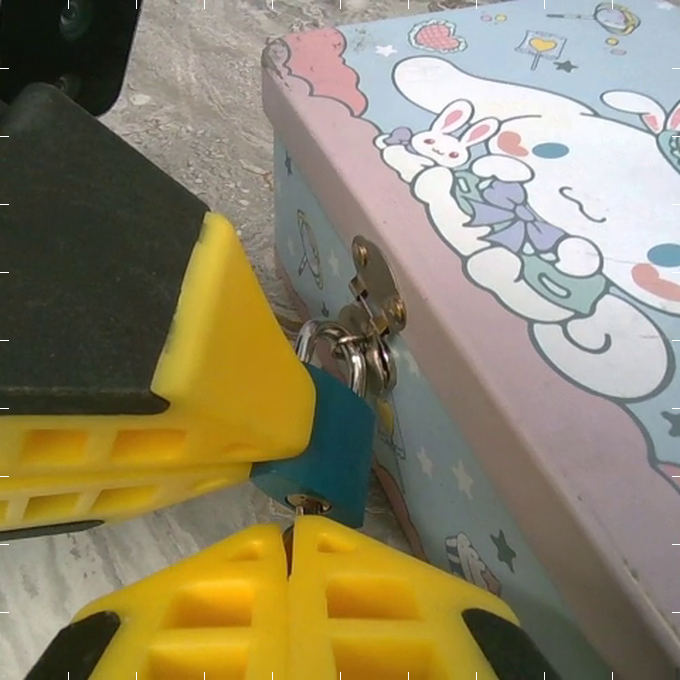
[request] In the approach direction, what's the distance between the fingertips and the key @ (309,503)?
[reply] 13 millimeters.
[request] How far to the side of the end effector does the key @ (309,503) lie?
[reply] Right by 4 millimeters.
